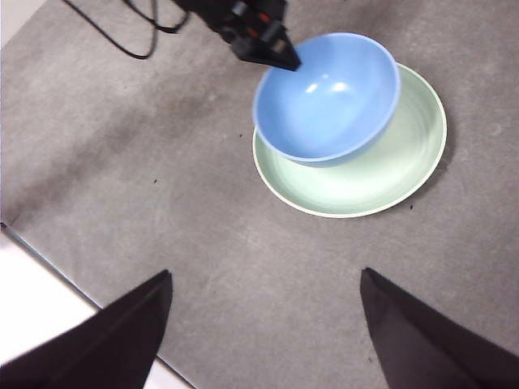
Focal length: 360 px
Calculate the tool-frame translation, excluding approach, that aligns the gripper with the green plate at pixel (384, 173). The gripper should go 0.124 m right and 0.047 m down.
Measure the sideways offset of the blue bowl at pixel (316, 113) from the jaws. That's 0.057 m right.
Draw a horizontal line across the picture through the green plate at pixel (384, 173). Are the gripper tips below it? Yes.
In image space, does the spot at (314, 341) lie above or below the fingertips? In the camera image, the spot at (314, 341) is below the fingertips.
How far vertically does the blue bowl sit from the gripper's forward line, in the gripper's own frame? 0.008 m up in the wrist view.
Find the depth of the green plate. Roughly 0.382 m.
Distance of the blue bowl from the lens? Estimated at 0.410 m.
